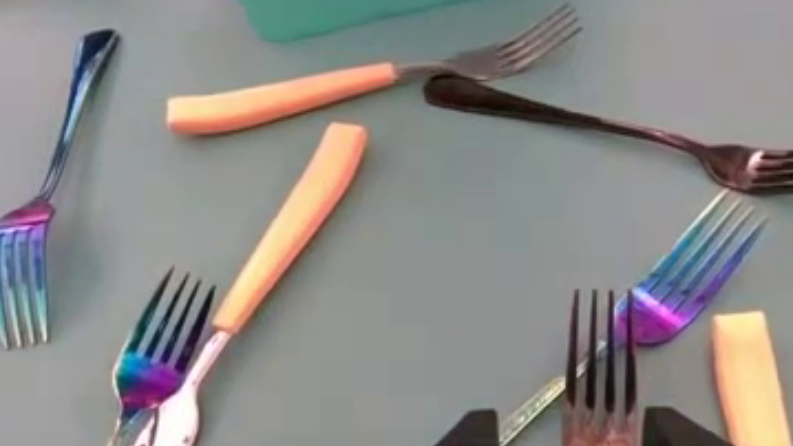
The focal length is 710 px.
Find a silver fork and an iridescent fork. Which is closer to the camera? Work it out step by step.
Silver fork: at (233, 111), depth ~ 34.1 cm
Iridescent fork: at (694, 270), depth ~ 27.2 cm
Depths: 27.2 < 34.1
Closer to the camera: iridescent fork
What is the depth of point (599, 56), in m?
0.349
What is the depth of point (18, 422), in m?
0.279
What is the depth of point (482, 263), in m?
0.294
